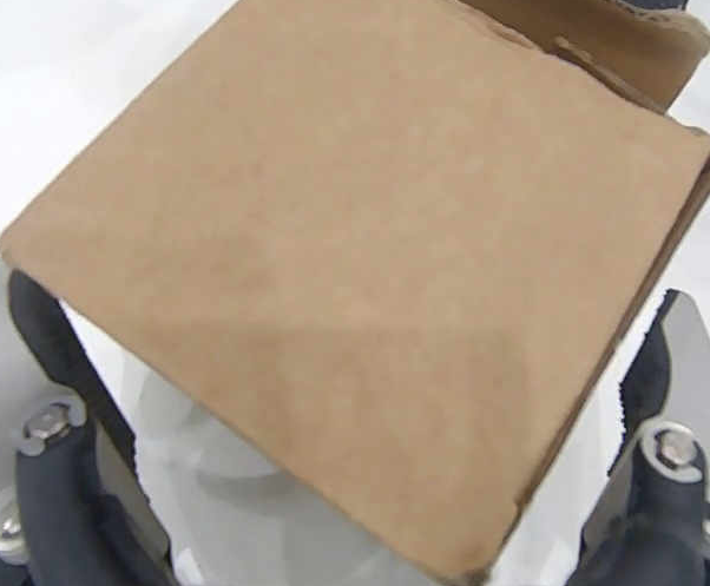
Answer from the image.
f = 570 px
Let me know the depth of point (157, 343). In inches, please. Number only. 3.3
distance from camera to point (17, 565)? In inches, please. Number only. 3.1
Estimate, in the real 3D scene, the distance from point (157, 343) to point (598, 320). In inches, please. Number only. 2.6
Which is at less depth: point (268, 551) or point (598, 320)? point (598, 320)
